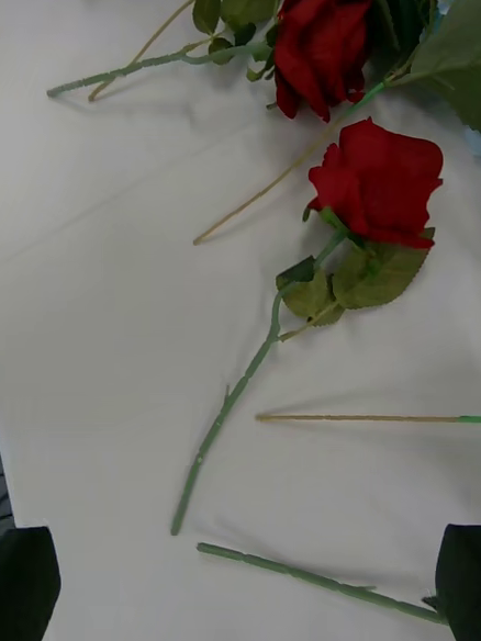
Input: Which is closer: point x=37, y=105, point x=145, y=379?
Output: point x=145, y=379
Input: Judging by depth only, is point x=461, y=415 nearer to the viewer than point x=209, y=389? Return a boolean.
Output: true
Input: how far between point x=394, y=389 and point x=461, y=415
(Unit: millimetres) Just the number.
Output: 42
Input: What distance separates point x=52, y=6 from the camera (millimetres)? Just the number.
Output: 440
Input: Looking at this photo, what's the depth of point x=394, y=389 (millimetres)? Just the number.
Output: 283
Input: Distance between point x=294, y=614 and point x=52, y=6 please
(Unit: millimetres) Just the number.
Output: 587
